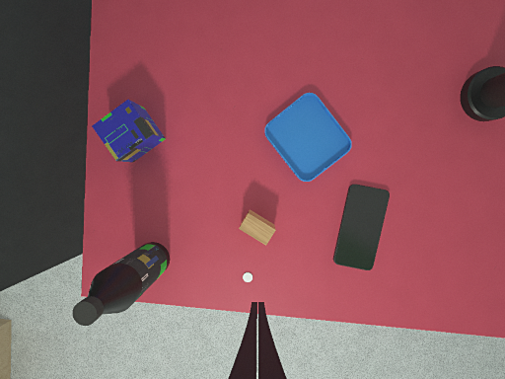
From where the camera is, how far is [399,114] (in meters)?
0.47

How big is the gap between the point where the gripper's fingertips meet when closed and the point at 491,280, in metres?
0.56

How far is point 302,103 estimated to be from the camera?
1.542 feet

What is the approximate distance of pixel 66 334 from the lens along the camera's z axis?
4.661 ft

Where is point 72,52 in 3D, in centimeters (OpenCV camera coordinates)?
(-46.2, -35.1, 66.5)

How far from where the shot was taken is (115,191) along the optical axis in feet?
1.63

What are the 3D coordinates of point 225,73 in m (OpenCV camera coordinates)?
(-0.050, -0.212, 0.474)

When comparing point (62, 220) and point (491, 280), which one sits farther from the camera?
point (62, 220)

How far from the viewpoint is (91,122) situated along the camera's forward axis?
489mm

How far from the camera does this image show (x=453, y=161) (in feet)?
1.54

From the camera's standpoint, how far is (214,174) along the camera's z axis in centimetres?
48.7

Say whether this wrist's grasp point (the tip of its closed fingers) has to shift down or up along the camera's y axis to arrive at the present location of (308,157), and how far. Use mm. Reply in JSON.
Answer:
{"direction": "up", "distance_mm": 129}

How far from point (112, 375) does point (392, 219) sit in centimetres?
170.1

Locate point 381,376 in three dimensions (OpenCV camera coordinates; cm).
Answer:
(68.4, 99.3, 137.6)

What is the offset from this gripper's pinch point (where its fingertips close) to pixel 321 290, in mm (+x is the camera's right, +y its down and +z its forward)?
(128, 124, 344)

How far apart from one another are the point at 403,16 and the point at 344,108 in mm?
187

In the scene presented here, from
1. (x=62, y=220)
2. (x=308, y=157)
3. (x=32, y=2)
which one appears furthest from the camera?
(x=62, y=220)

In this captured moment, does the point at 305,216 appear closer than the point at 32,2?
Yes

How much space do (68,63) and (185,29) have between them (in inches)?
15.32

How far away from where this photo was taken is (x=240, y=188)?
488mm

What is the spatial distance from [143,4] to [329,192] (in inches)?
18.97

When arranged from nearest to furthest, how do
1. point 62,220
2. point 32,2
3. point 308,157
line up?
point 308,157 → point 32,2 → point 62,220

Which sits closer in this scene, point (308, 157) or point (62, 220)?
point (308, 157)

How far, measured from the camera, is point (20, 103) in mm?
538

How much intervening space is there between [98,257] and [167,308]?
1030 mm

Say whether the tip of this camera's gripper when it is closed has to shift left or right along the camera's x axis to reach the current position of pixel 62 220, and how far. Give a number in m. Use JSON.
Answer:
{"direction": "left", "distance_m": 0.501}

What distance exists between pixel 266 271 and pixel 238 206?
137mm
